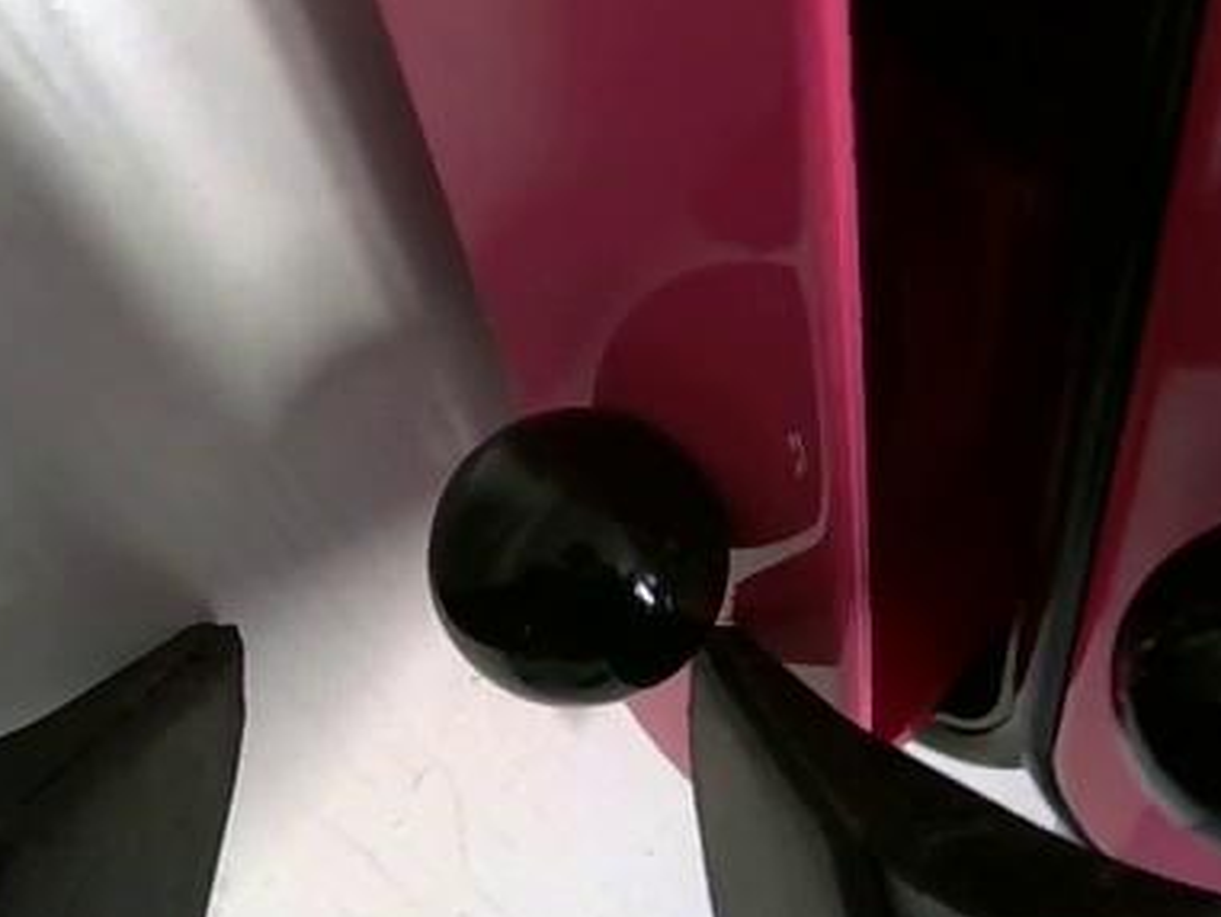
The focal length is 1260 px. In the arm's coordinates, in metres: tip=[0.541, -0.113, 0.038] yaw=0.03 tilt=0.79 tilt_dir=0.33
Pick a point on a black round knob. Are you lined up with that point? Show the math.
Black round knob: at (578, 553)
Going straight down, the gripper lands at: (346, 566)
Offset right in the picture ≈ -0.001 m
Offset up in the picture ≈ 0.028 m
Picture right, in the arm's axes = (cos(yaw), sin(yaw)) = (cos(0.03), sin(0.03)) = (1.000, 0.030)
Picture up, in the arm's axes = (-sin(yaw), cos(yaw)) = (-0.030, 1.000)
Move = offset right × picture right + offset up × picture up = -0.001 × (1.000, 0.030) + 0.028 × (-0.030, 1.000) = (-0.002, 0.028) m
Target = tip + move = (0.541, -0.113) + (-0.002, 0.028) = (0.539, -0.085) m
Length of the move = √((-0.002)² + 0.028²) = 0.028 m
Lined up (within 0.02 m)? 0.028 ≥ 0.02, so no
